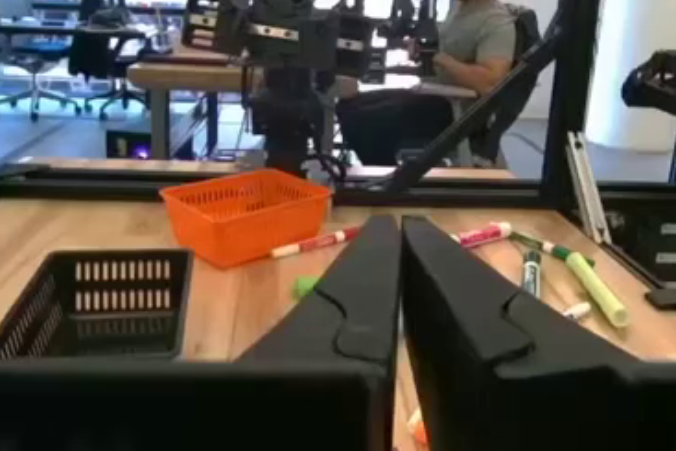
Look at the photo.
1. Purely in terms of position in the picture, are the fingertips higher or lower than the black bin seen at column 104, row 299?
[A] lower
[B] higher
[B] higher
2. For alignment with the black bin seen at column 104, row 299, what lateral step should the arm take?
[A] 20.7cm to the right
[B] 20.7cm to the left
[B] 20.7cm to the left
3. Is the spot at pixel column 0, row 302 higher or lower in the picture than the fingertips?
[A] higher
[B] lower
[B] lower
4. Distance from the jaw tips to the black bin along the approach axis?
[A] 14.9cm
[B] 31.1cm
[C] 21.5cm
[B] 31.1cm
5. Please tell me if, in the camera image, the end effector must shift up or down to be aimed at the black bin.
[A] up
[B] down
[B] down
